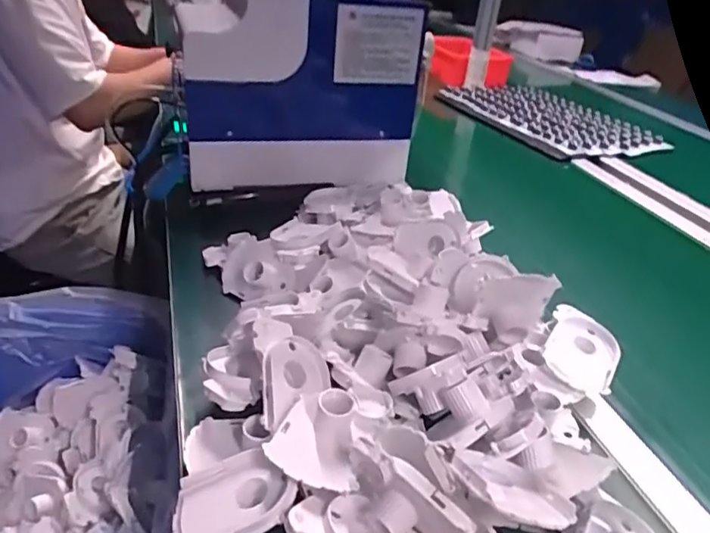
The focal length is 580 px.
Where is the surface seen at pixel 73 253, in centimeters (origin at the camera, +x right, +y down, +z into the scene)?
(-51.1, -2.4, 106.0)

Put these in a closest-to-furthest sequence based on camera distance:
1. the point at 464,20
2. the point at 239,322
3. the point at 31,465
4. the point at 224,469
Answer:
the point at 224,469 → the point at 239,322 → the point at 31,465 → the point at 464,20

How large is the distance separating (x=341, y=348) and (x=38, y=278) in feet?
2.620

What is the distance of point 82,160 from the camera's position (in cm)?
101.8

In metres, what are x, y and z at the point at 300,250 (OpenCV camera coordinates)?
(-0.058, -0.017, 0.621)

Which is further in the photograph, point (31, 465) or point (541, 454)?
point (31, 465)

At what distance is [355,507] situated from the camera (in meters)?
0.402

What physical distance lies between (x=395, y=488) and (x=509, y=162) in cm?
125.6

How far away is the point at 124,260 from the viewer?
104.8cm

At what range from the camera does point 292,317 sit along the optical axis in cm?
50.8

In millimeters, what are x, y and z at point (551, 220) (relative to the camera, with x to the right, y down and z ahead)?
(534, -124, 1586)

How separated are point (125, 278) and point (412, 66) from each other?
2.053 ft

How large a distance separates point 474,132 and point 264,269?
0.993 m

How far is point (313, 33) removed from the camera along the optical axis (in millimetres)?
736

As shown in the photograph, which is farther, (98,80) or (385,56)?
(98,80)

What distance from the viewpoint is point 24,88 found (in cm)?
89.9

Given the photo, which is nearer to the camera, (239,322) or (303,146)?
(239,322)

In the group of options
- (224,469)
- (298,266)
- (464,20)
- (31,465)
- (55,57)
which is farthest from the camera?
(464,20)

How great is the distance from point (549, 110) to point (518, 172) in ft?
0.968

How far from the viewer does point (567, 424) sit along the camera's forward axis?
1.642 ft

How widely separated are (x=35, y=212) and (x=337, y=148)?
0.572 m

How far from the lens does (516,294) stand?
1.626 feet

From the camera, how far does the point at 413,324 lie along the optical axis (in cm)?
47.3
